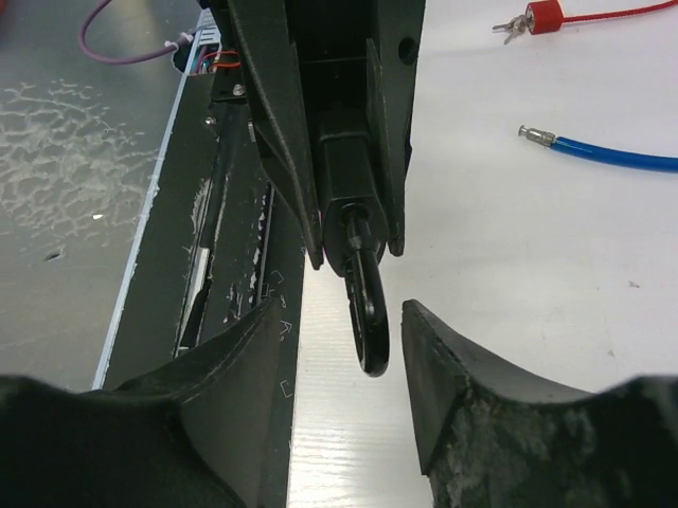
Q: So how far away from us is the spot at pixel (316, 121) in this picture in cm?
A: 17 cm
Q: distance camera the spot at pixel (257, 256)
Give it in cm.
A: 38 cm
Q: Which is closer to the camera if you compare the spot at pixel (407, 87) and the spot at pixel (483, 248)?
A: The spot at pixel (407, 87)
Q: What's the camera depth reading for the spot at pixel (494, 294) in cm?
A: 34 cm
